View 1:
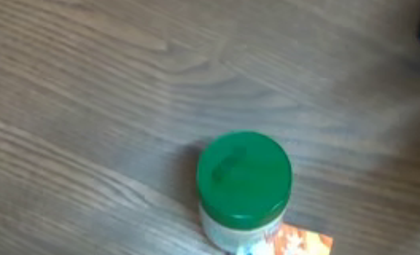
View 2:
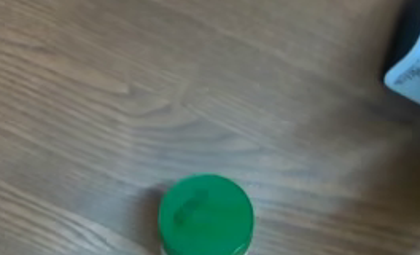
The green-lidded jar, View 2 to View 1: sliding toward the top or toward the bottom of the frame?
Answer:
Toward the top.
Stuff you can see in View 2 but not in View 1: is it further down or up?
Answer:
Up.
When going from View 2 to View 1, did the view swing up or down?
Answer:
Down.
